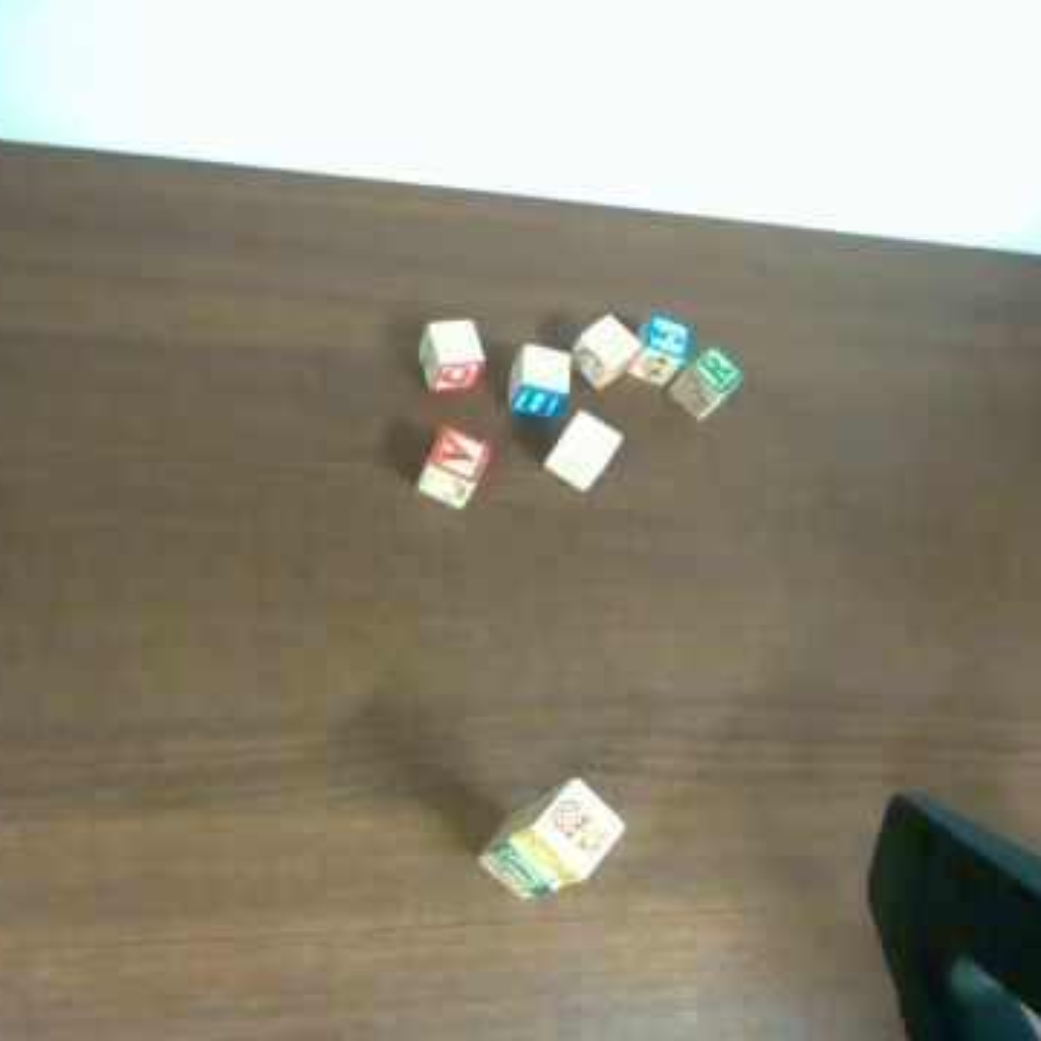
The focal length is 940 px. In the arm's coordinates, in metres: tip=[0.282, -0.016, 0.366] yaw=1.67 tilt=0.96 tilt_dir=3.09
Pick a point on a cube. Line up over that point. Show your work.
Cube: pixel (556, 837)
Where the gripper would land: (242, 977)
Offset right in the image ≈ 0.121 m
Offset up in the image ≈ 0.052 m
Image right, in the arm's axes = (cos(yaw), sin(yaw)) = (cos(1.67), sin(1.67)) = (-0.099, 0.995)
Image up, in the arm's axes = (-sin(yaw), cos(yaw)) = (-0.995, -0.099)
Move = offset right * image right + offset up * image up = 0.121 * (-0.099, 0.995) + 0.052 * (-0.995, -0.099) = (-0.064, 0.115) m
Target = tip + move = (0.282, -0.016) + (-0.064, 0.115) = (0.218, 0.099) m
Distance to move = sqrt((-0.064)^2 + 0.115^2) = 0.132 m
Lined up already (within 0.02 m)? 0.132 >= 0.02, so no
